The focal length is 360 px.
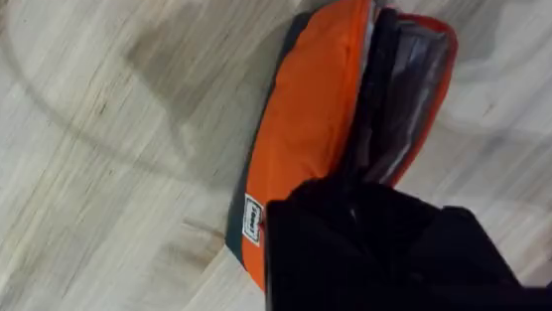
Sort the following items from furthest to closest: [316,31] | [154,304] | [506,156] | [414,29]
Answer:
1. [506,156]
2. [154,304]
3. [414,29]
4. [316,31]

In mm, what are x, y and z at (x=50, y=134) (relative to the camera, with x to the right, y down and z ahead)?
(-167, -15, 259)

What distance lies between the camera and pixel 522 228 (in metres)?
0.40

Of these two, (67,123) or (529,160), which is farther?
(529,160)

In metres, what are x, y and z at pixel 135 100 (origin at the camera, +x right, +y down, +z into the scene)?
(-0.104, -0.040, 0.263)

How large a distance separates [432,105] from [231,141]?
14.7cm

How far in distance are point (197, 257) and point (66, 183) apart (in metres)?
0.13

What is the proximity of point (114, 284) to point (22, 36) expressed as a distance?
0.21 m

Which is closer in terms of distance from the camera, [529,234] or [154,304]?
[154,304]

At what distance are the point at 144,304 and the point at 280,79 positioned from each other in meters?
0.24

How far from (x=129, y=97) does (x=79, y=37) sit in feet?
0.17

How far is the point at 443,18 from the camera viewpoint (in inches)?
11.46

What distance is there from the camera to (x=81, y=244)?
29.5 cm

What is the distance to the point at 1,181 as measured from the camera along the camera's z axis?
263mm

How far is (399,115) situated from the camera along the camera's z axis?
23.5cm

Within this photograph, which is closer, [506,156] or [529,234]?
[506,156]

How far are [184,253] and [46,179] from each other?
12.8cm

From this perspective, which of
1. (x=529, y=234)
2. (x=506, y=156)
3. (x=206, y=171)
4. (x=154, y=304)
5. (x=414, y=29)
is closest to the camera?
(x=414, y=29)

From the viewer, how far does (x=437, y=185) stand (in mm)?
351

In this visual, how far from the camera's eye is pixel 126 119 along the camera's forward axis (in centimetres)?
26.7

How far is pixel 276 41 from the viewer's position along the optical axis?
0.27 meters

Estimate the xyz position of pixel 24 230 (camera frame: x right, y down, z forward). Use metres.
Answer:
(-0.203, 0.060, 0.280)

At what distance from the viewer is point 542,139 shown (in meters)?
0.36
